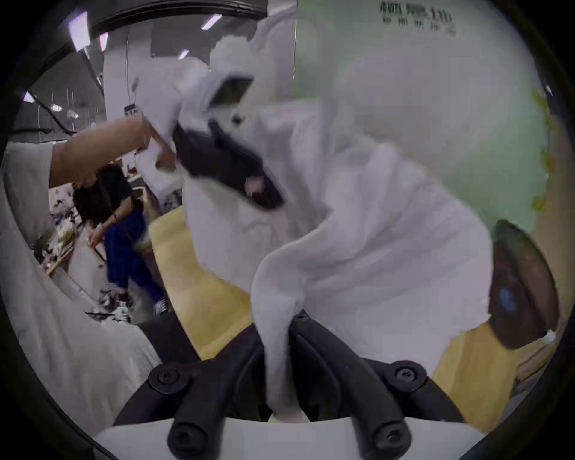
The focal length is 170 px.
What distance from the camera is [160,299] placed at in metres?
0.888

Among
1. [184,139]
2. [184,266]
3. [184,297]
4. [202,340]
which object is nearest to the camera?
[184,139]

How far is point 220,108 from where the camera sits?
4.37 inches

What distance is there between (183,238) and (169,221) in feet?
0.488

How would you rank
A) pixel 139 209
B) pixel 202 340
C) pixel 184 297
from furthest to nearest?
pixel 139 209 > pixel 184 297 > pixel 202 340

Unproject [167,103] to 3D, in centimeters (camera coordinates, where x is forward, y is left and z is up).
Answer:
(8.7, 9.5, 10.1)

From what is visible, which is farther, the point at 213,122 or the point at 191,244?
the point at 191,244

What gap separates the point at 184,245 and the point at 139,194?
40.73 inches

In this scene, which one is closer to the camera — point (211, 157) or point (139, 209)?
point (211, 157)

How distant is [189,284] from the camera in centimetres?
30.8

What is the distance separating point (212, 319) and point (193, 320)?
0.037m

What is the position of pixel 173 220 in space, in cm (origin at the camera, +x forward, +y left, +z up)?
(50.9, 39.7, 3.5)

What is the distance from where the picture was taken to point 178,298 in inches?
11.08

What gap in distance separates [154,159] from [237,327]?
28.7 centimetres

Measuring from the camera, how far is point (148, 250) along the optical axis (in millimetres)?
880

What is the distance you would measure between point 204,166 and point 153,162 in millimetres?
144

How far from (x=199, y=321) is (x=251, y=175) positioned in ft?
0.877

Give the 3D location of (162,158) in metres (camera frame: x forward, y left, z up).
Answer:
(0.177, 0.171, 0.098)

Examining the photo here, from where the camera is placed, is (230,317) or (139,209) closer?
(230,317)

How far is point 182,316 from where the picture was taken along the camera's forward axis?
0.827 feet

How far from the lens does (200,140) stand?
10.7 centimetres

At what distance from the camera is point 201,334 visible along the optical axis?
0.750 feet

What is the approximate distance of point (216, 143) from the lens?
11.1 cm
